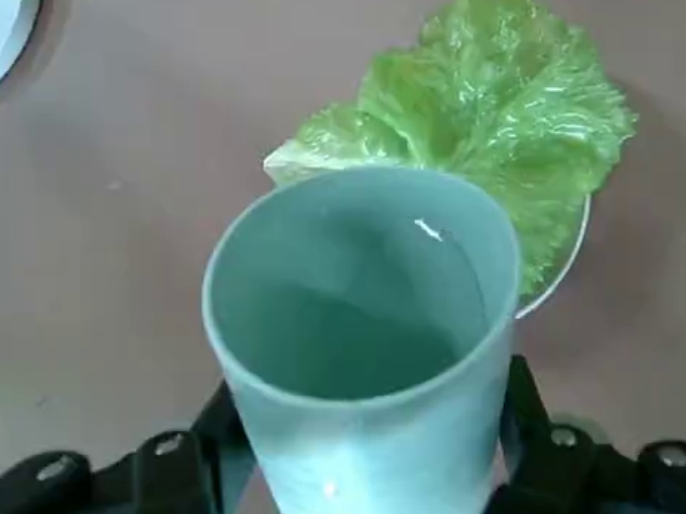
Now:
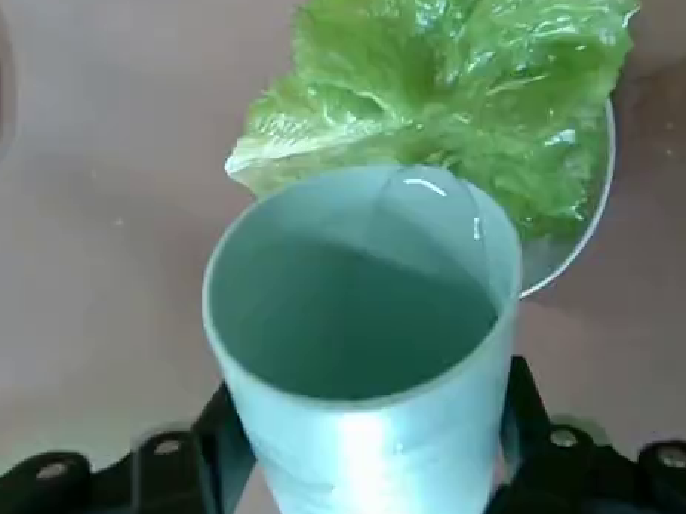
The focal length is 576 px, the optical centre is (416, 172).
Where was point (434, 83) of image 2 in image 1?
[457, 147]
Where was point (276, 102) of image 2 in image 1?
[327, 121]
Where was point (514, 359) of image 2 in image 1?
on the gripper
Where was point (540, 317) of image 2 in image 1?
hidden
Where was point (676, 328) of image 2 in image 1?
[589, 401]
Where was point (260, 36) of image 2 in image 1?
[310, 69]
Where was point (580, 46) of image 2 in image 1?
[581, 150]
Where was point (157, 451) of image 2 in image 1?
on the gripper
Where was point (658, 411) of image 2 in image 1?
hidden
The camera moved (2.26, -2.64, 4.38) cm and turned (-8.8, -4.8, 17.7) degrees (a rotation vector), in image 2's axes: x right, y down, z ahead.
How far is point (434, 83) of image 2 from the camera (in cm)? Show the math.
Same point in image 1: (457, 147)
Lens distortion: small
With the camera's turn undone = (457, 147) rotated by (8.8, 4.8, -17.7) degrees = (483, 39)
Disparity in x = 483 - 434 = 49 px
Pixels from centre = 483 - 416 = 67 px
Depth = (focal length * move right - pixels from centre * move ahead) / disparity = (576 * 2.26 - 67 * 4.38) / 49 = (1301.76 - 293.46) / 49 = 1008.3 / 49 = 20.6 cm
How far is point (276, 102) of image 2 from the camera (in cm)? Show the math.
Same point in image 1: (327, 121)
Lens distortion: small
With the camera's turn undone = (327, 121) rotated by (8.8, 4.8, -17.7) degrees = (349, 55)
Disparity in x = 349 - 276 = 73 px
Pixels from centre = 349 - 416 = -67 px
Depth = (focal length * move right - pixels from centre * move ahead) / disparity = (576 * 2.26 - (-67) * 4.38) / 73 = (1301.76 - (-293.46)) / 73 = 1595.22 / 73 = 21.9 cm
